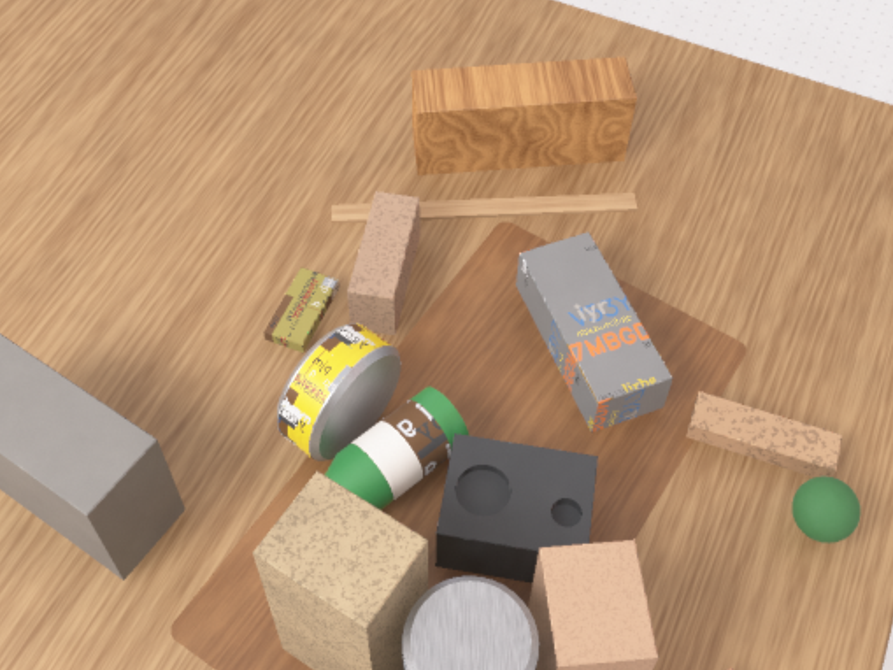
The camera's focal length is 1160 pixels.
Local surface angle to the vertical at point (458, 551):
0 deg
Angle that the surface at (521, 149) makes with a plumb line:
0 deg
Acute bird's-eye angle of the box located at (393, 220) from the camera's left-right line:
80 deg
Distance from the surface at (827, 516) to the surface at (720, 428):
8.6 cm
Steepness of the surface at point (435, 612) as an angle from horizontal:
0 deg
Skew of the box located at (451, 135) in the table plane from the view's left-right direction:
6 deg
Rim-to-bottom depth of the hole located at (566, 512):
0.8 cm
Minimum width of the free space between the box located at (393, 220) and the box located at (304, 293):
1.6 cm
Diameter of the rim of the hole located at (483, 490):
3.3 cm
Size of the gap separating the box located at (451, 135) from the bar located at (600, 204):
2.8 cm
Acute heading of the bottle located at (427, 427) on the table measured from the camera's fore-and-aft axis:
48 deg
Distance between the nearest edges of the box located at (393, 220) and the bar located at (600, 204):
0.8 cm
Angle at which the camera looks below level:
57 deg
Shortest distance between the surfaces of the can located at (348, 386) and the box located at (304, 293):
4.0 cm
